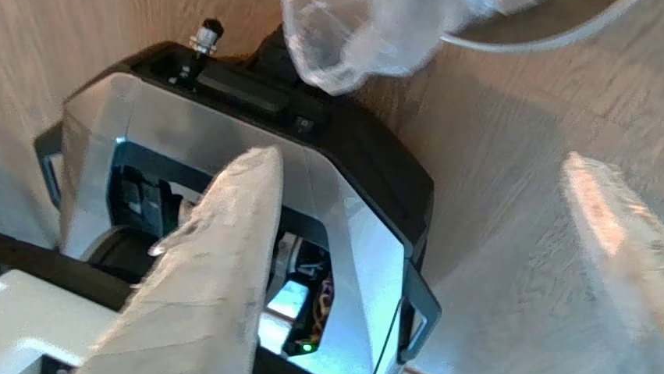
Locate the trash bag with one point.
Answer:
(379,1)

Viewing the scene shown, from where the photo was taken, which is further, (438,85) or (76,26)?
(76,26)

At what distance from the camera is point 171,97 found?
541mm

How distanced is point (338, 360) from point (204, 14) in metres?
0.53

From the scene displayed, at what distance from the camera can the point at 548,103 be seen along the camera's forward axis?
0.62 m

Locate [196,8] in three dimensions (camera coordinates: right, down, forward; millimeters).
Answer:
(-194, -256, 754)

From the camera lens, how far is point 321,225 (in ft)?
1.85

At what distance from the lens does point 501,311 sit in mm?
863

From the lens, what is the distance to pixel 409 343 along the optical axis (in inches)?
27.24

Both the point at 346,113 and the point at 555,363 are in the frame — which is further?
the point at 555,363

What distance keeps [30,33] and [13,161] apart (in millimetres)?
361

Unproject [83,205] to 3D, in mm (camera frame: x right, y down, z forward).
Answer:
(-318, 25, 681)

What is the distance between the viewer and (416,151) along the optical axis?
0.74 meters

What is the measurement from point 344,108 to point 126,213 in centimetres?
33.5

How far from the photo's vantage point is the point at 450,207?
2.559 feet

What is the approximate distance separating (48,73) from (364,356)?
2.475 ft

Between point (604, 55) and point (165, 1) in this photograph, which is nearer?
point (604, 55)

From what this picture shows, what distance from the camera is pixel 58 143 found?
2.328 feet
